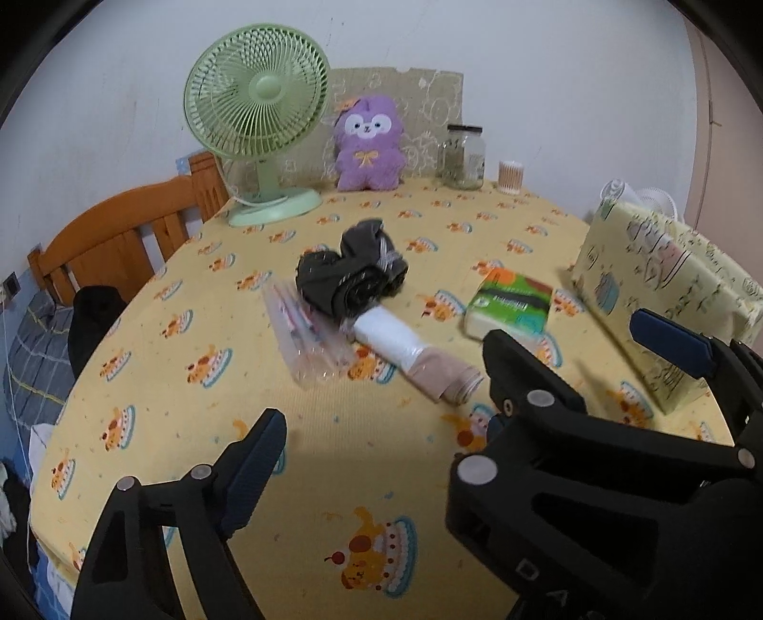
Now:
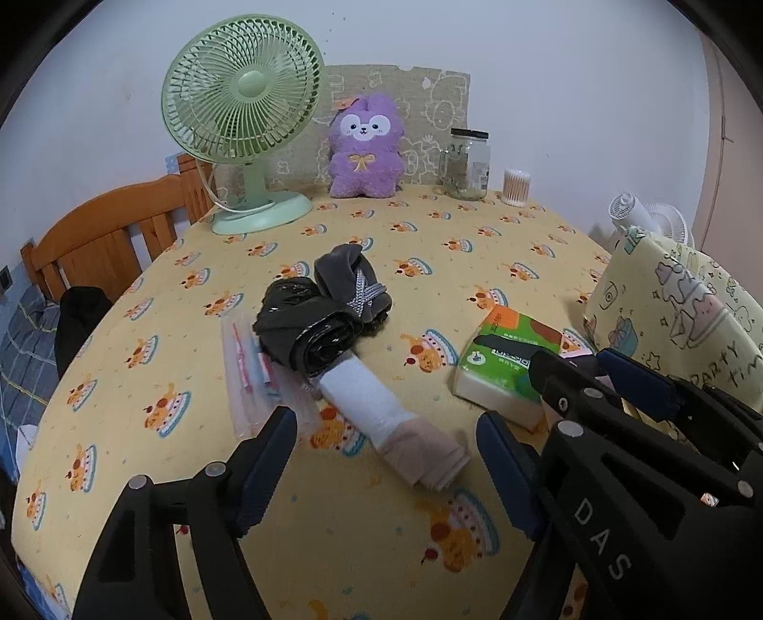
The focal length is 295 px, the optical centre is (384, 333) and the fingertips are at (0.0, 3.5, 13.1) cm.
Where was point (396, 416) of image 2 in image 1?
[420, 346]
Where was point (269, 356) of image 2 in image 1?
[311, 305]
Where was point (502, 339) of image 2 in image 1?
[501, 291]
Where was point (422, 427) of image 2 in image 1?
[441, 352]
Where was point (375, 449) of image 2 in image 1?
[404, 374]
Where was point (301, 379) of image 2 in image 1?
[340, 322]
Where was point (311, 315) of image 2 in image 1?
[346, 269]
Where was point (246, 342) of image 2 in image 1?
[287, 299]
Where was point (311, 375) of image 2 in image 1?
[349, 316]
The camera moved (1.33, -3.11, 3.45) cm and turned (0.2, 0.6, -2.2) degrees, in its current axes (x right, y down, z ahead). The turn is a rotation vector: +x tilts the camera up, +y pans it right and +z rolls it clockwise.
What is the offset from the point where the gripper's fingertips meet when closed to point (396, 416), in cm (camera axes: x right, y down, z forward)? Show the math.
Match in image 1: (420, 346)
Lens distortion: small
Without the rotation = (420, 346) rotated by (-0.2, -0.6, 2.2) degrees = (416, 348)
Disparity in y = 348 - 416 = -68 px
Pixels from centre = 348 - 333 = 15 px
Depth = (focal length · move down - pixels from centre · move ahead) / disparity = (295 · (-3.11) - 15 · 3.45) / (-68) = (-917.45 - 51.75) / (-68) = -969.2 / (-68) = 14.3 cm
Right of the camera = (x - centre x) · depth / focal length = (396 - 384) · 14.3 / 295 = 0.6 cm
Down from the camera = (y - centre y) · depth / focal length = (416 - 333) · 14.3 / 295 = 4.0 cm
From the fingertips = (right, down, depth) - fingertips = (0.6, 4.0, 14.3) - (0.0, 3.5, 13.1) = (0.6, 0.5, 1.2) cm
Would the fingertips close on that exact spot? maybe
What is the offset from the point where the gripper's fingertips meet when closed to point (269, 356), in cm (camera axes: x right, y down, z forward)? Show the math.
Match in image 1: (311, 305)
Lens distortion: small
Without the rotation = (311, 305) rotated by (-0.2, -0.6, 2.2) degrees = (309, 303)
Disparity in y = 303 - 356 = -53 px
Pixels from centre = 303 - 333 = -30 px
Depth = (focal length · move down - pixels from centre · move ahead) / disparity = (295 · (-3.11) - (-30) · 3.45) / (-53) = (-917.45 - (-103.5)) / (-53) = -813.95 / (-53) = 15.4 cm
Right of the camera ≈ -6.4 cm
Down from the camera ≈ 1.2 cm
From the fingertips = (right, down, depth) - fingertips = (-6.4, 1.2, 15.4) - (0.0, 3.5, 13.1) = (-6.4, -2.3, 2.3) cm
Would the fingertips close on that exact spot? no
